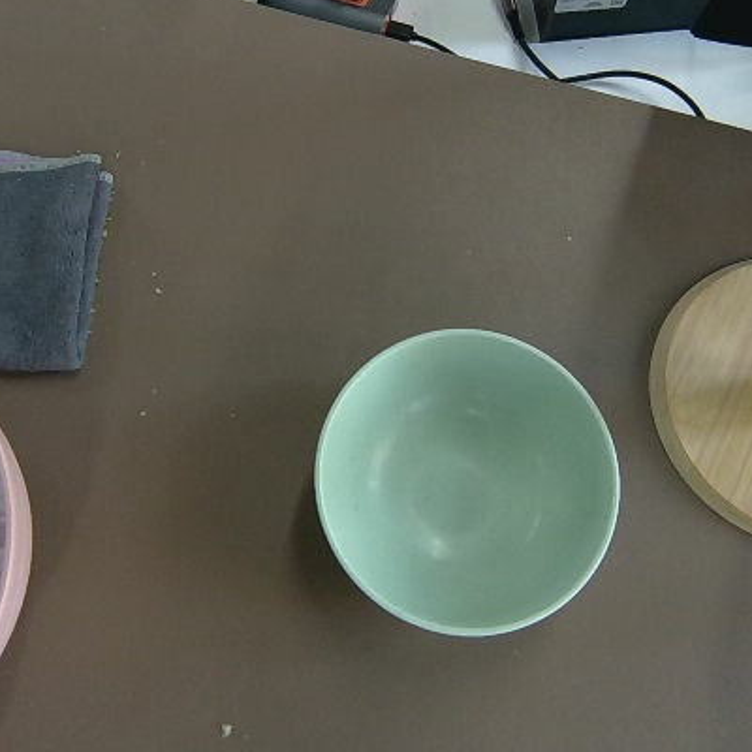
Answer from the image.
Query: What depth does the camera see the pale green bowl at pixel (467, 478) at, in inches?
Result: approx. 16.9 inches
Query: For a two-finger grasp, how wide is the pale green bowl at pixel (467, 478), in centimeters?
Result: approx. 13.4 centimeters
